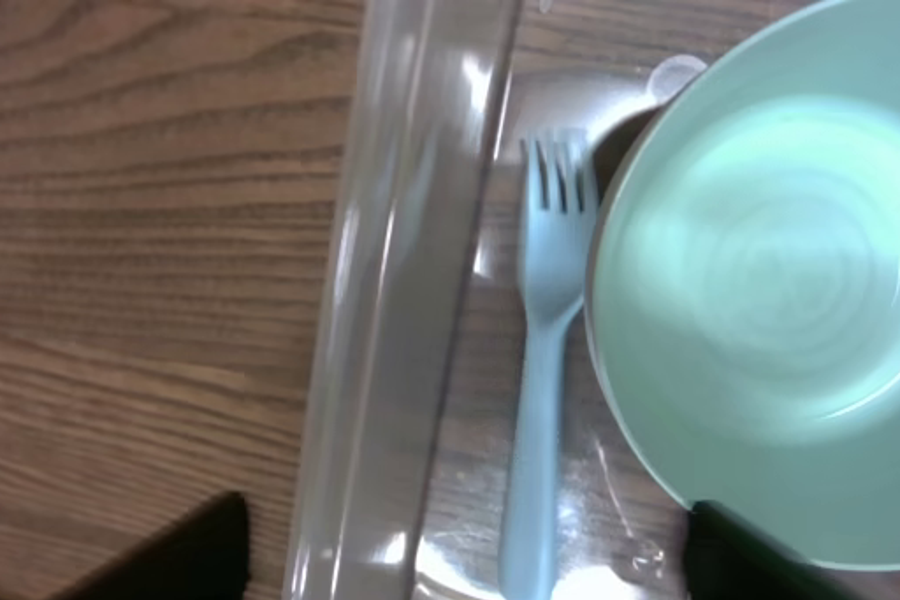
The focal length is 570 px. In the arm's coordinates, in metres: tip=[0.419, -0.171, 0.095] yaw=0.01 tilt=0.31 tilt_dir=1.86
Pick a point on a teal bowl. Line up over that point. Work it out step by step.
Teal bowl: at (811, 271)
Going straight down, the gripper lands at: (495, 374)
Gap right in the picture ≈ 0.088 m
Gap up in the picture ≈ 0.037 m
Picture right, in the arm's axes = (cos(yaw), sin(yaw)) = (cos(0.01), sin(0.01)) = (1.000, 0.010)
Picture up, in the arm's axes = (-sin(yaw), cos(yaw)) = (-0.010, 1.000)
Move = gap right × picture right + gap up × picture up = 0.088 × (1.000, 0.010) + 0.037 × (-0.010, 1.000) = (0.088, 0.038) m
Goal = tip + move = (0.419, -0.171) + (0.088, 0.038) = (0.507, -0.133) m
Distance to move = √(0.088² + 0.038²) = 0.096 m
Lined up already (within 0.02 m)? 0.096 ≥ 0.02, so no
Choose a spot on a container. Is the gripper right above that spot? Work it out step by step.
Container: at (487, 71)
Going straight down, the gripper lands at: (495, 374)
Gap right in the picture ≈ -0.004 m
Gap up in the picture ≈ 0.096 m
Picture right, in the arm's axes = (cos(yaw), sin(yaw)) = (cos(0.01), sin(0.01)) = (1.000, 0.010)
Picture up, in the arm's axes = (-sin(yaw), cos(yaw)) = (-0.010, 1.000)
Move = gap right × picture right + gap up × picture up = -0.004 × (1.000, 0.010) + 0.096 × (-0.010, 1.000) = (-0.005, 0.096) m
Goal = tip + move = (0.419, -0.171) + (-0.005, 0.096) = (0.414, -0.075) m
Distance to move = √((-0.005)² + 0.096²) = 0.096 m
Lined up (within 0.02 m)? 0.096 ≥ 0.02, so no
